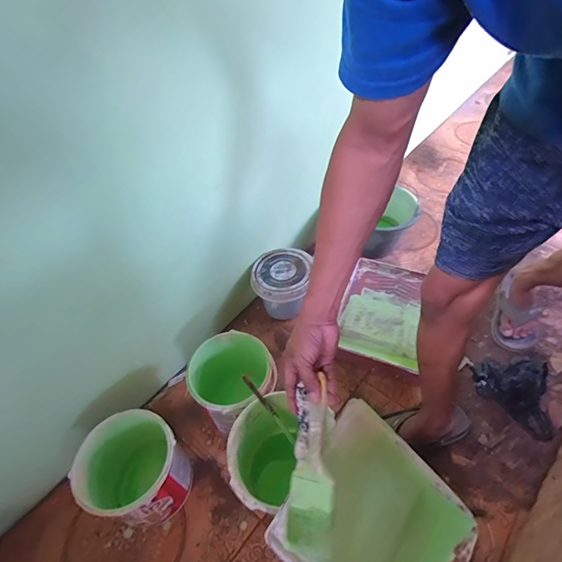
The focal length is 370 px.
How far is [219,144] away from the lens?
77.9cm

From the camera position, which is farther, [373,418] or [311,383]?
[373,418]

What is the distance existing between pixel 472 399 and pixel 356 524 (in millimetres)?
458

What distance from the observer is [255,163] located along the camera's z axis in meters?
0.874

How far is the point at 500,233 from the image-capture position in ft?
1.530

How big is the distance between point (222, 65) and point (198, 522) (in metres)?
0.940

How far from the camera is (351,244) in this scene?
0.430 m

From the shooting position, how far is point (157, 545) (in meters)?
0.768

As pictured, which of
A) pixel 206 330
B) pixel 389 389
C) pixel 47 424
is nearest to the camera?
pixel 47 424

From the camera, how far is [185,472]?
795 mm

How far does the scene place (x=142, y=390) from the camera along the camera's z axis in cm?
93.6

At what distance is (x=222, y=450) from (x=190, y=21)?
87.4 centimetres

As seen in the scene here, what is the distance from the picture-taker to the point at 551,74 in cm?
38.7

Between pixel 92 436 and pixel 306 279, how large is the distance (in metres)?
0.602

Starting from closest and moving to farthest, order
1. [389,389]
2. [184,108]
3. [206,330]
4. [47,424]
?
[184,108] < [47,424] < [389,389] < [206,330]

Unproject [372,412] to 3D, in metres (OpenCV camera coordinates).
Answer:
(0.174, 0.249, 0.693)

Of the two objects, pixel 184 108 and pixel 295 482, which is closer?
pixel 295 482

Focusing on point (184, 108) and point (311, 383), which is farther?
point (184, 108)

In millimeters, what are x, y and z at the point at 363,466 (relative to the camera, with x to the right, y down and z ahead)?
(155, 351, 691)

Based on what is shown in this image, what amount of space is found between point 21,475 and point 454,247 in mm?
931

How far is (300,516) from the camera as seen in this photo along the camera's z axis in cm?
44.5

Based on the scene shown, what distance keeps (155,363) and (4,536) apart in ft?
1.516

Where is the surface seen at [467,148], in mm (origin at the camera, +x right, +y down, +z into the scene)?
(795, -568, 1563)
